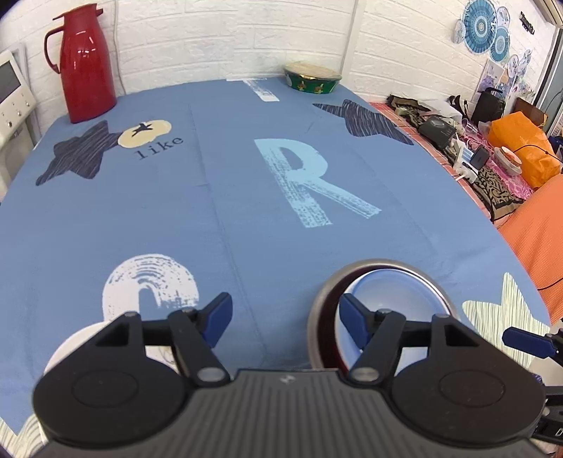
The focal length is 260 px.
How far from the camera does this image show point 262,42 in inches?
23.29

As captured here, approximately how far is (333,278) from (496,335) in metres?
0.25

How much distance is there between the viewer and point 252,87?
23.77 inches

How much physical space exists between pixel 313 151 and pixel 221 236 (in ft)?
0.74

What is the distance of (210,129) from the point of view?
17.02 inches

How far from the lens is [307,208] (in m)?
0.33

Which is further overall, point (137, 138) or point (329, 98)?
point (329, 98)

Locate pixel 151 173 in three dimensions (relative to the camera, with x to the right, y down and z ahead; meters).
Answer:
(-0.203, -0.089, 0.336)

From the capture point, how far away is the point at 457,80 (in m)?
0.89

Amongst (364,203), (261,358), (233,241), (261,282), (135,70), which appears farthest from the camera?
(135,70)

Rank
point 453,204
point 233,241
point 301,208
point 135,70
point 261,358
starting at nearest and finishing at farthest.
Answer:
point 261,358 < point 233,241 < point 301,208 < point 453,204 < point 135,70

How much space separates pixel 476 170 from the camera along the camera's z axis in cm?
63.5

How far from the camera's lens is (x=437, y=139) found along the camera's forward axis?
2.347 feet

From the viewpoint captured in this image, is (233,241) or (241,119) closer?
(233,241)

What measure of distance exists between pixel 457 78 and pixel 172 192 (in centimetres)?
128.5

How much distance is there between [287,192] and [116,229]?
0.22 metres

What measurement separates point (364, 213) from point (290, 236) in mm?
112

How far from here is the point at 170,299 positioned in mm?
225

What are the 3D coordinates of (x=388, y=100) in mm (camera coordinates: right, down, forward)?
(383, -524, 885)

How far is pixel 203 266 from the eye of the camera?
0.833 ft

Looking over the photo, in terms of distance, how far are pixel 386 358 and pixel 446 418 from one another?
2.9 centimetres

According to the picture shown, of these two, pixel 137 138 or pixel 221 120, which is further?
pixel 221 120

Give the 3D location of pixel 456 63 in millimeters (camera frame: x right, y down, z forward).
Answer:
(745, -763, 811)
